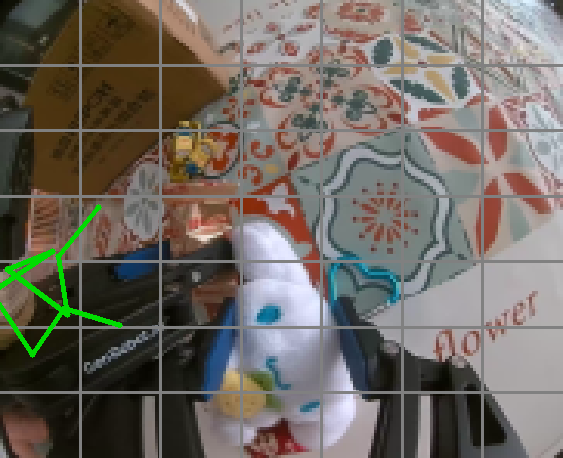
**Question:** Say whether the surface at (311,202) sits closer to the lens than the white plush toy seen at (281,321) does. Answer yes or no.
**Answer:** no

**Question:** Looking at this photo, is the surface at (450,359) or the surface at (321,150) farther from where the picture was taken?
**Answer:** the surface at (321,150)

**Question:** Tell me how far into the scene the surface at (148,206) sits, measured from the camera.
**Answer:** approx. 200 millimetres

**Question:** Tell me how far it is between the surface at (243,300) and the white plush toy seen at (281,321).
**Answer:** approx. 21 millimetres

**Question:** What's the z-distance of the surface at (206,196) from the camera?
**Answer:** approx. 137 millimetres

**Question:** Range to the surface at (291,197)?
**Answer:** approx. 152 millimetres

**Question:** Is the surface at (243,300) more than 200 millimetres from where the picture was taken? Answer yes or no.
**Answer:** no

